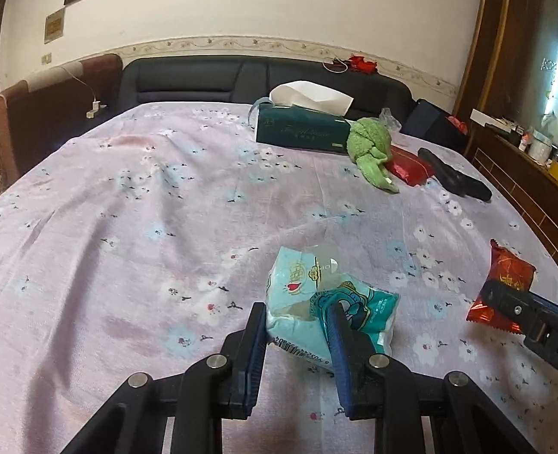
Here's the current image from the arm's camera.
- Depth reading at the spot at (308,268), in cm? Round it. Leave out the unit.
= 13
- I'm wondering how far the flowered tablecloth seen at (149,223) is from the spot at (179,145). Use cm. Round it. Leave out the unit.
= 19
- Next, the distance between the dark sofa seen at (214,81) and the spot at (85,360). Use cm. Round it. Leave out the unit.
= 148
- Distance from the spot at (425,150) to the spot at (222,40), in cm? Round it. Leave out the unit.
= 149
